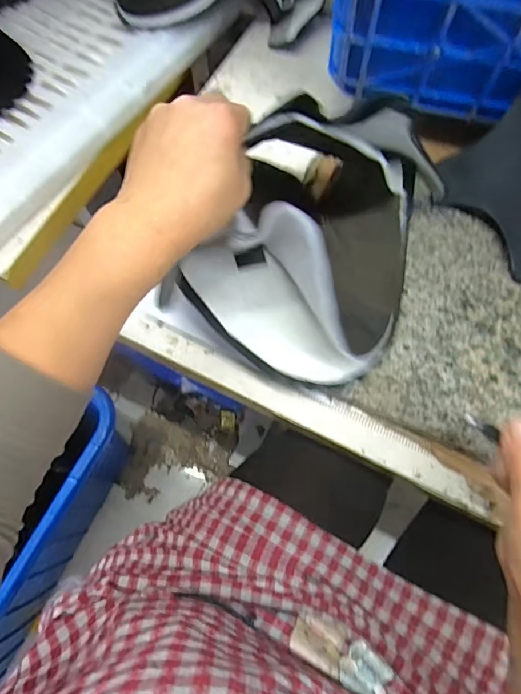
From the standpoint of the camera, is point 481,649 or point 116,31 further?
point 116,31

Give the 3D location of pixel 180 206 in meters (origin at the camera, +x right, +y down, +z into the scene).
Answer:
(-0.050, -0.087, 0.278)

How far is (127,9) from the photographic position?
60.0 centimetres

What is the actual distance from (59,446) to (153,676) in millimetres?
156

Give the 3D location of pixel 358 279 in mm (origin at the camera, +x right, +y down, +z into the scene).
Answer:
(91, -63, 420)

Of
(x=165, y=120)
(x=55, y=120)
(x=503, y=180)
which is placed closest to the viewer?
(x=165, y=120)

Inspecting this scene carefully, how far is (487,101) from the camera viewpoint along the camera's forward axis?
452 millimetres

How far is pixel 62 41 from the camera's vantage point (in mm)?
604

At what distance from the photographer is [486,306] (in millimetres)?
448

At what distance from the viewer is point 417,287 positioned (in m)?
0.454

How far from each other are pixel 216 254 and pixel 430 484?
0.967ft

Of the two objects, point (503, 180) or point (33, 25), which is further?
point (33, 25)

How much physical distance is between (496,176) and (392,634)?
0.460 meters

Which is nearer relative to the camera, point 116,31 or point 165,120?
point 165,120

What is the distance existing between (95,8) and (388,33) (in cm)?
43.8

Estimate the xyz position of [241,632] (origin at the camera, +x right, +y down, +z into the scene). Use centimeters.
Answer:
(-1.4, 21.2, 33.4)

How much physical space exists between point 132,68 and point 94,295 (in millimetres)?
431

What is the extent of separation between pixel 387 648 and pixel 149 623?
0.804ft

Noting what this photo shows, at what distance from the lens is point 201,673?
234mm

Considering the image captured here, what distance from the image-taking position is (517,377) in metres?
0.422

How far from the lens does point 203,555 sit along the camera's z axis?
1.461 feet

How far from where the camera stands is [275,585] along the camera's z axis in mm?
426

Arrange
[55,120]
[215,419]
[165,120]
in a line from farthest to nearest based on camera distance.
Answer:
[215,419] > [55,120] > [165,120]
